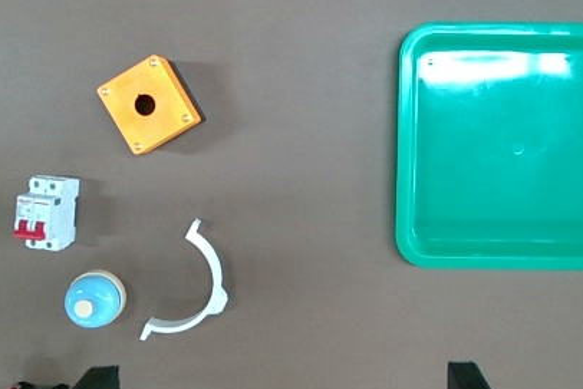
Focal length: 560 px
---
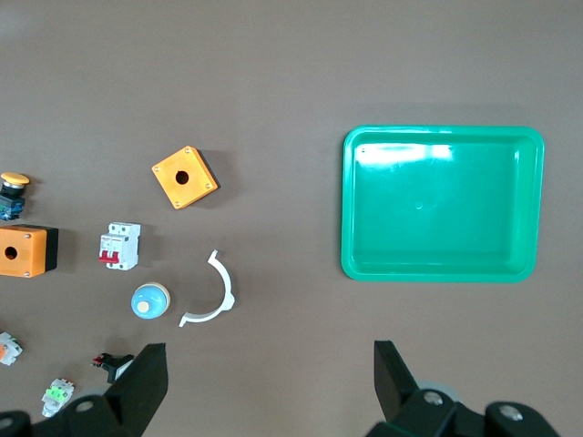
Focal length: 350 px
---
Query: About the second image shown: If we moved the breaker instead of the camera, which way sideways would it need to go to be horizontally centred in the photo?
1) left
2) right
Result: 2
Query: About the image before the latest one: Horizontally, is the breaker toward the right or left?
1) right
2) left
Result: 2
